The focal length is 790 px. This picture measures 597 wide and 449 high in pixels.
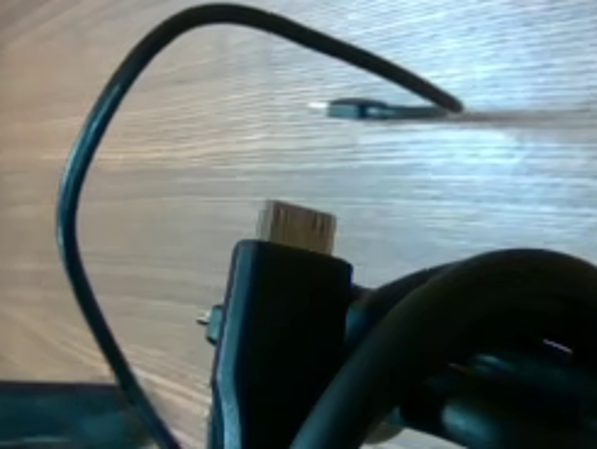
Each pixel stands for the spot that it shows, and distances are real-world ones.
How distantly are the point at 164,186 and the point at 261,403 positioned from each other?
1.345 ft

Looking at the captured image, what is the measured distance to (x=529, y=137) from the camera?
0.307 m

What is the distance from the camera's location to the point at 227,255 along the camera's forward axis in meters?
0.447

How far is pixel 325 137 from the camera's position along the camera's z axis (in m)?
0.388

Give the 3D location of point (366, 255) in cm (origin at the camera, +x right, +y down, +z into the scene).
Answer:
(3.1, 1.5, 36.9)

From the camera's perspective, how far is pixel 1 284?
0.694 metres

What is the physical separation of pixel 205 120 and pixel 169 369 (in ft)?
0.518

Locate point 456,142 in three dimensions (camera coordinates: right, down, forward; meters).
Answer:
(0.065, -0.033, 0.332)

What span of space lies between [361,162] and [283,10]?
9.6 centimetres

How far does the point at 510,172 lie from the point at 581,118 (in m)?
0.034

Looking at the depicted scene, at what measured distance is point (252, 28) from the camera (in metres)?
0.427

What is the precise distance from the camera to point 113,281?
0.543m

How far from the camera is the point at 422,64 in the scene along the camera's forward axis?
13.54 inches

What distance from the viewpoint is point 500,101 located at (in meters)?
0.316

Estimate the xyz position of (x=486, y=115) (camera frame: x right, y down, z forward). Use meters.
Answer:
(0.074, -0.043, 0.321)

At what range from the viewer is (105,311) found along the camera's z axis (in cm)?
55.3
